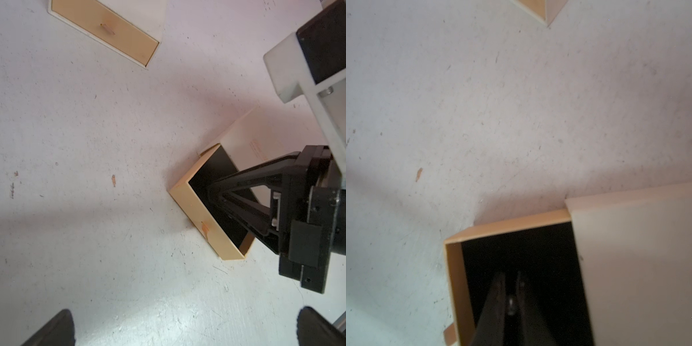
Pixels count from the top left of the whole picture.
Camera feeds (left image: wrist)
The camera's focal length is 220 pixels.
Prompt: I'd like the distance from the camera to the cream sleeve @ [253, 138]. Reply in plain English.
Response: Roughly 25.1 cm.

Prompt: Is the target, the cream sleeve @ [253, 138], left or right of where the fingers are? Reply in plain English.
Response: Confirmed: right.

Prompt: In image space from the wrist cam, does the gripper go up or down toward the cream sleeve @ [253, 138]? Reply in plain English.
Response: Go up to aim at the cream sleeve @ [253, 138].

